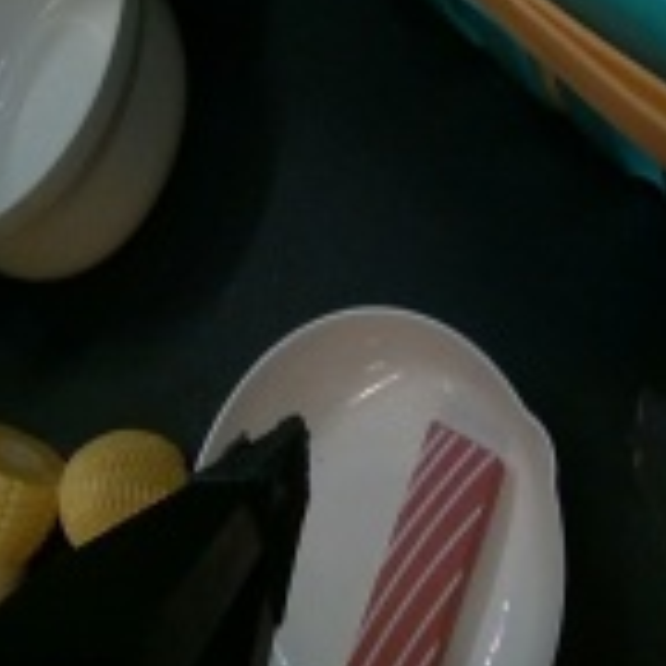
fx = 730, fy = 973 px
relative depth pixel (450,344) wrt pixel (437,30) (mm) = -51
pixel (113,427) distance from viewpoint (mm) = 288
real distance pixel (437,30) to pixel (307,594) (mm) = 161
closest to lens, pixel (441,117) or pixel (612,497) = pixel (612,497)
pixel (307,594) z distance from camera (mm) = 242
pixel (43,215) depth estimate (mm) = 256
